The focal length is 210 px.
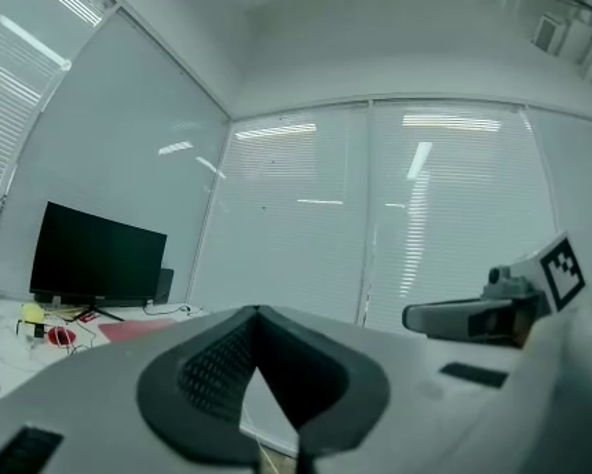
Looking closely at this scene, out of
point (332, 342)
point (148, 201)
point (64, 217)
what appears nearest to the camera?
point (332, 342)

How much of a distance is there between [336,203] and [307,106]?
823 mm

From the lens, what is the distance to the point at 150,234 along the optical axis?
2.937ft

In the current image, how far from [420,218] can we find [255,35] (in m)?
2.663

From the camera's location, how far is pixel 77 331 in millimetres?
501

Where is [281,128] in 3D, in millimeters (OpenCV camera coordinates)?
(-89, -840, 1484)

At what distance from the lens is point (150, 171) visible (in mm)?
995

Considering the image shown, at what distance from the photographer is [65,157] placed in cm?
52.4

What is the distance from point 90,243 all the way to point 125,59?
103.7 cm

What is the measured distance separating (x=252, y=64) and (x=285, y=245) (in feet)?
6.490

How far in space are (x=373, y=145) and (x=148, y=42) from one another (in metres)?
1.610

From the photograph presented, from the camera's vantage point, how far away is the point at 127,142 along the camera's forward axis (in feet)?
2.655

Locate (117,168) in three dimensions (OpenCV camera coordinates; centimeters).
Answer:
(-92.2, -33.9, 79.2)

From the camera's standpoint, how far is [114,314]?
0.774 m

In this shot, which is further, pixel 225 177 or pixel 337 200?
pixel 225 177

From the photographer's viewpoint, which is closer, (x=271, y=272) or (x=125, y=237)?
(x=125, y=237)

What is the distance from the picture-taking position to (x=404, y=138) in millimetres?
1224

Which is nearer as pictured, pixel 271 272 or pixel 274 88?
pixel 271 272

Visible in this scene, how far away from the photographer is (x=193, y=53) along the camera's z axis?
1.072 metres

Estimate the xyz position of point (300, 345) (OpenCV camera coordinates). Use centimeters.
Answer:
(0.3, 4.4, 8.2)

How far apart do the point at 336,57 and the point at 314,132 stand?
855 mm

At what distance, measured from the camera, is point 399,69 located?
128.1cm

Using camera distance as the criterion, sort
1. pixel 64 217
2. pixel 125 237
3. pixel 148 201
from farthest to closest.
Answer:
pixel 148 201
pixel 125 237
pixel 64 217
